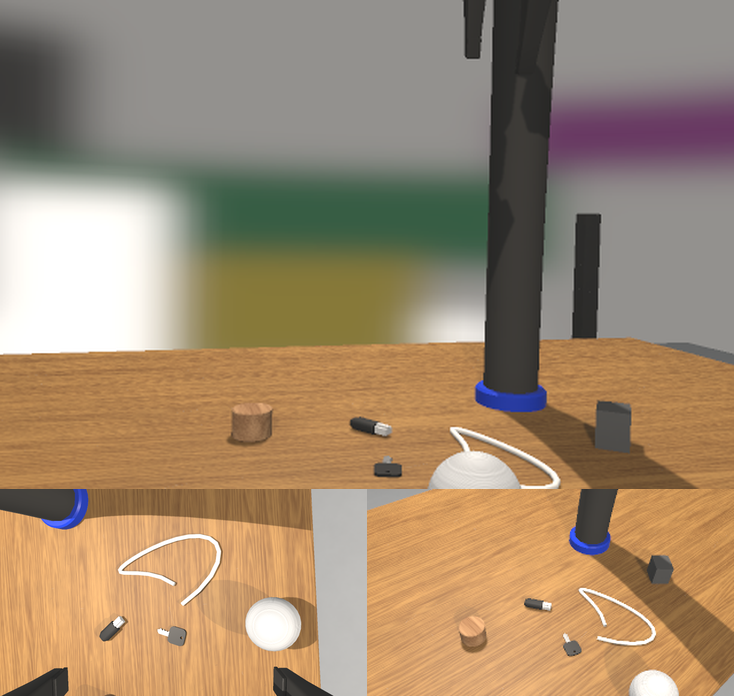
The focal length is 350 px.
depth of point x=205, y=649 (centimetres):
50.2
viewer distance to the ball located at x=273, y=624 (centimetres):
40.3
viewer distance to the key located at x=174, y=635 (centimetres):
51.5
